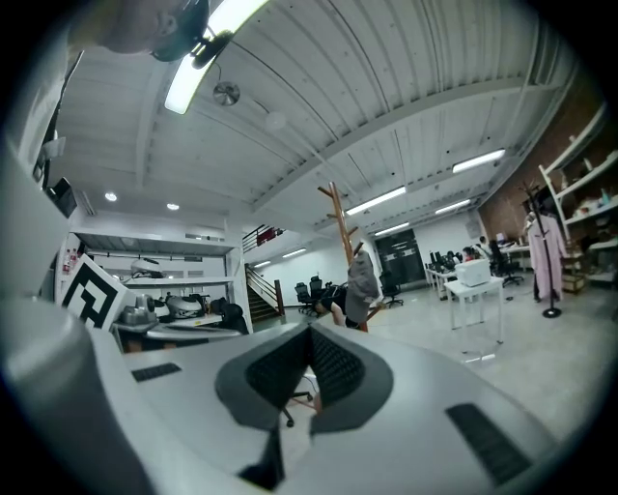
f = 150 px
* **closer one (the spot at 371,323, the spot at 207,191):** The spot at 207,191.
* **Euclidean the spot at 213,242–the spot at 380,124:** 2.38 m.
* **the spot at 207,191 / the spot at 287,162 distance:** 1.43 m.
* **estimated 3D distance, the spot at 209,150 to the spot at 371,323:** 4.26 m.
* **the spot at 209,150 distance to camera:** 1.36 m.
* **lens-to-spot at 287,162 distance:** 1.88 m.
* **range to the spot at 213,242:** 1.53 m.
* **the spot at 380,124 depth:** 1.28 m.
